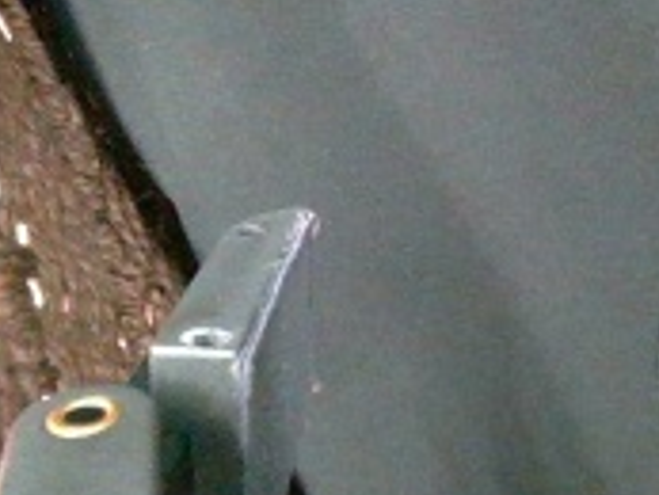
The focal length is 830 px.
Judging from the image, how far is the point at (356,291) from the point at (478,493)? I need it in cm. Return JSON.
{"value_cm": 5.3}
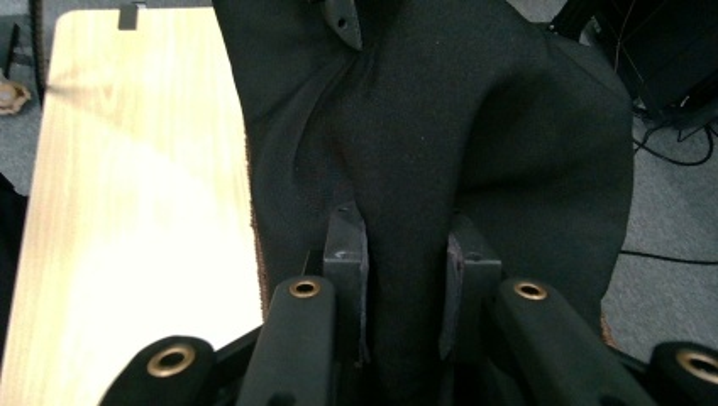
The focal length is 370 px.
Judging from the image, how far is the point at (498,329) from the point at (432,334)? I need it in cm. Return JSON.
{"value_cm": 2.0}
